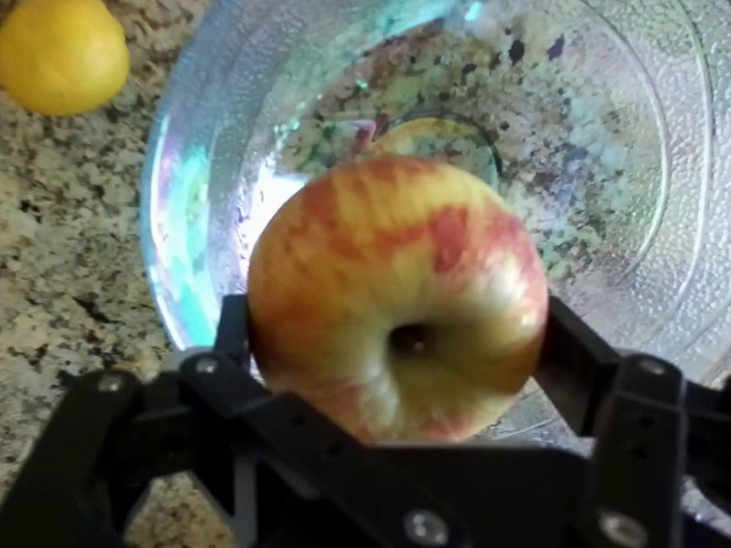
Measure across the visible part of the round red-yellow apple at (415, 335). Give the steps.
True size ≈ 7.9 cm
Endpoints: (314, 180), (478, 432)
Size in pixels = √((478 - 314)² + (432 - 180)²) = 301 px
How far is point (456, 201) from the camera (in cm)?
13.4
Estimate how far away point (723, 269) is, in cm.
27.9
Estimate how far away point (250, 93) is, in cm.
26.8
